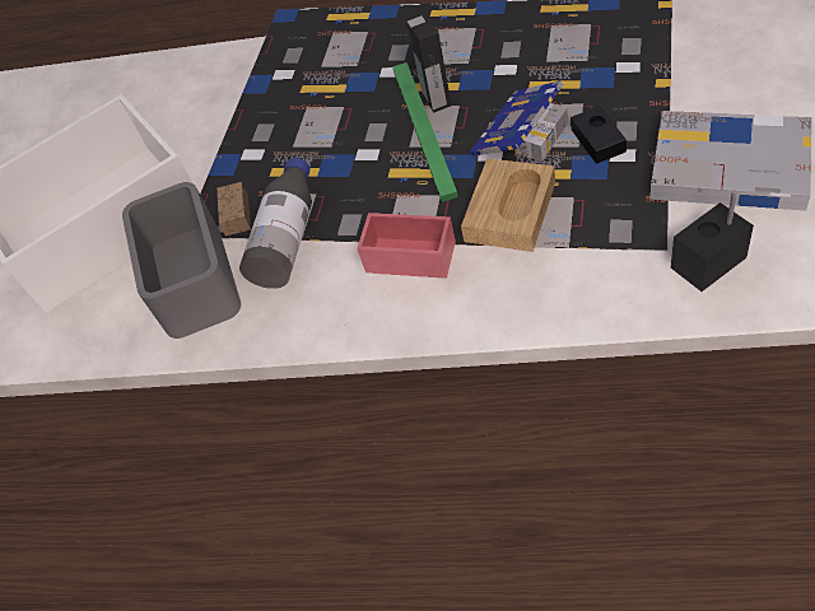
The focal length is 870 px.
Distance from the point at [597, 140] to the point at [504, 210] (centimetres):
13.5 cm
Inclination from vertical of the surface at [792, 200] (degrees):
2°
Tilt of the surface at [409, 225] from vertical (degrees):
0°
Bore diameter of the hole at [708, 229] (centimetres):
2.1 cm
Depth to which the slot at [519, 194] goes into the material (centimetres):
2.1 cm
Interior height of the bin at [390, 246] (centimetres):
3.8 cm
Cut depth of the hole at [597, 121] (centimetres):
0.7 cm
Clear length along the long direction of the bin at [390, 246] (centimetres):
8.4 cm
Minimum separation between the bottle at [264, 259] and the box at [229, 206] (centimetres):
2.1 cm
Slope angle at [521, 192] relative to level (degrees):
0°
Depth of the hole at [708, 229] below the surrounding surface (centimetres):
0.6 cm
